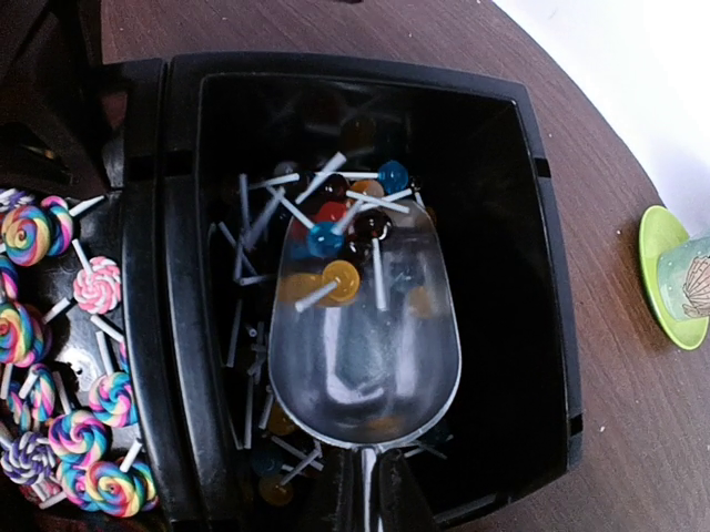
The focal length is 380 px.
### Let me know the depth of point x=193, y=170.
8.3 centimetres

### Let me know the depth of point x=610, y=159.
33.3 centimetres

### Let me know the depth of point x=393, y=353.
13.4 centimetres

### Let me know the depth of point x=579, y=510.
20.1 centimetres

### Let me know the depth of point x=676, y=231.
31.6 centimetres

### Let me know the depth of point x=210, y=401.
7.7 centimetres

